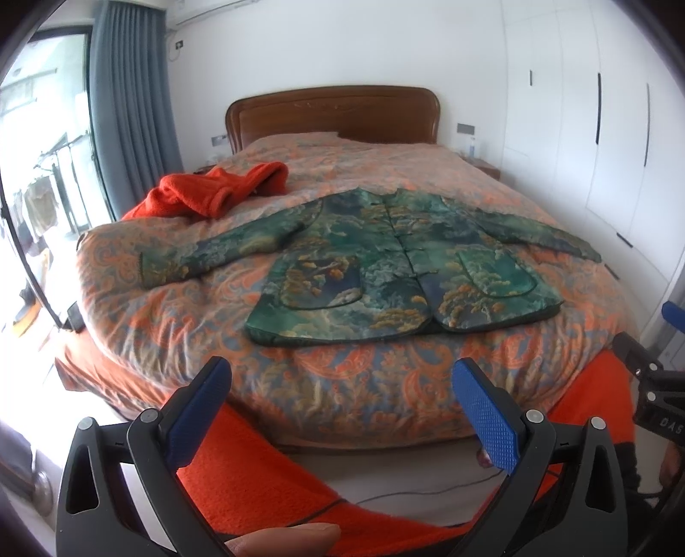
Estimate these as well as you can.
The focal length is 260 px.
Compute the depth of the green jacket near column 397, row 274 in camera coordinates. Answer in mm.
I'd estimate 438 mm.

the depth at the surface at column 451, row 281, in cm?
About 41.1 cm.

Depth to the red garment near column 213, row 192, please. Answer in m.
Depth: 0.756 m.

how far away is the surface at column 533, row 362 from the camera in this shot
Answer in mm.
Roughly 313 mm from the viewpoint.

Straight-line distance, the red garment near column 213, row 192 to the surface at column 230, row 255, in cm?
That's roughly 36.6 cm.

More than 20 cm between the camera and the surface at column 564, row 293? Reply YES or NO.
YES

